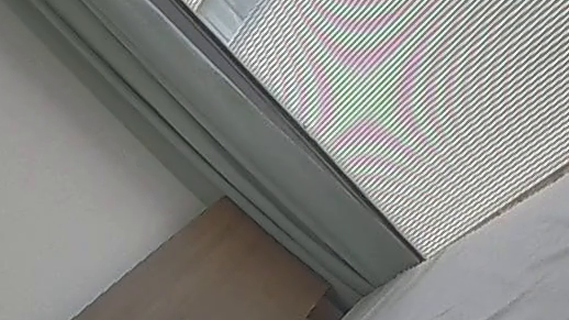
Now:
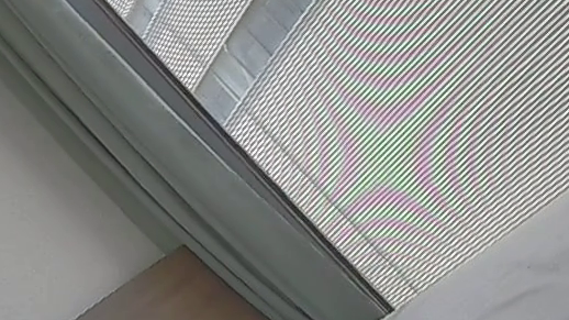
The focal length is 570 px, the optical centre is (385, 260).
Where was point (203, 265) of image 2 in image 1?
[243, 215]
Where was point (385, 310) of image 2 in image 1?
[417, 257]
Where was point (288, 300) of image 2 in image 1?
[326, 247]
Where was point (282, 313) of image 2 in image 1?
[320, 260]
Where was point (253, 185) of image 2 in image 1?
[294, 140]
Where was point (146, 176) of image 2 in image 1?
[190, 131]
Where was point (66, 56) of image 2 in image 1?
[108, 14]
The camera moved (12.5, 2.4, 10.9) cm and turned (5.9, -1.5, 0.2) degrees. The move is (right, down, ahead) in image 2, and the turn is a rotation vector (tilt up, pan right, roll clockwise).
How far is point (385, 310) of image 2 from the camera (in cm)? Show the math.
In image 1: (417, 257)
Lens distortion: small
With the camera's turn undone = (417, 257) rotated by (-5.9, 1.5, -0.2) degrees = (432, 316)
Parallax in x = 432 - 385 = 47 px
Pixels from centre = 432 - 385 = 47 px
Depth = (focal length * move right - pixels from centre * move ahead) / parallax = (570 * 12.5 - 47 * 10.9) / 47 = (7125 - 512.3) / 47 = 6612.7 / 47 = 140.7 cm
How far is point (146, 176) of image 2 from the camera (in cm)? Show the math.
In image 1: (190, 131)
Lens distortion: too large to triangulate
Depth by eye ~ 135.0 cm
